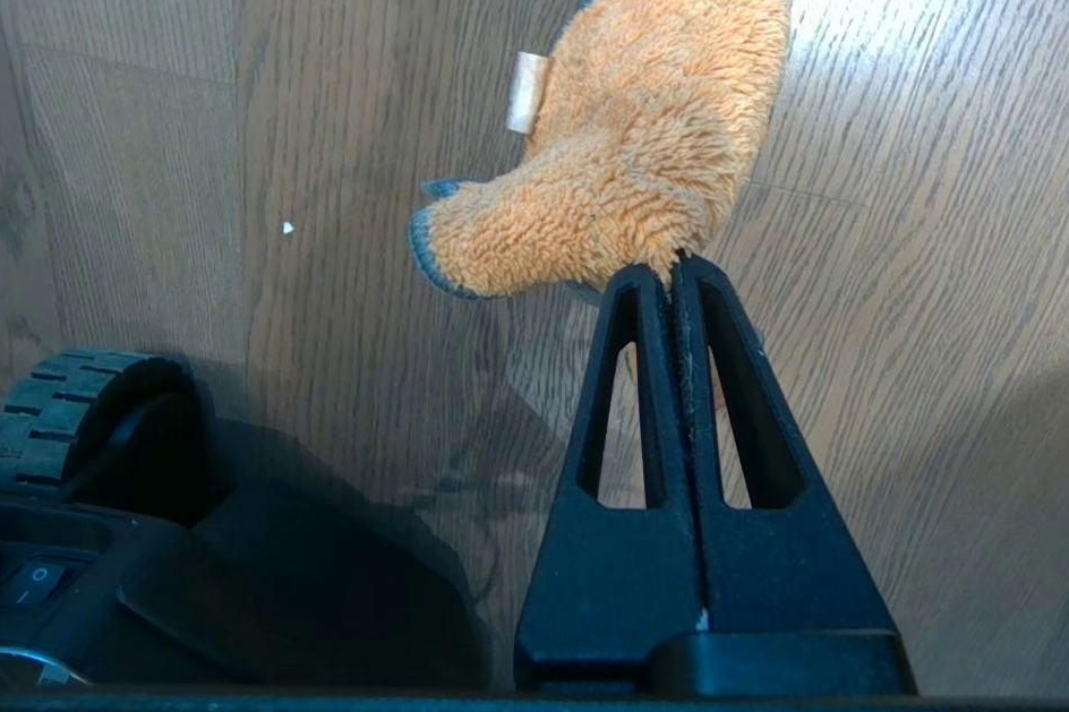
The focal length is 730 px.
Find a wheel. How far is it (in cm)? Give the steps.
Location: (63, 408)
Opposite edges: (35, 367), (95, 453)
Span in the image = sqrt((95 - 35)^2 + (453 - 367)^2) = 105 px
Actual span ≈ 6.8 cm
Depth = focal length * actual span / span in the image = 730 * 6.8 / 105 = 47.3 cm
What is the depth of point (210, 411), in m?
0.573
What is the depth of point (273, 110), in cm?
46.3
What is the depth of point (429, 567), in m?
0.627
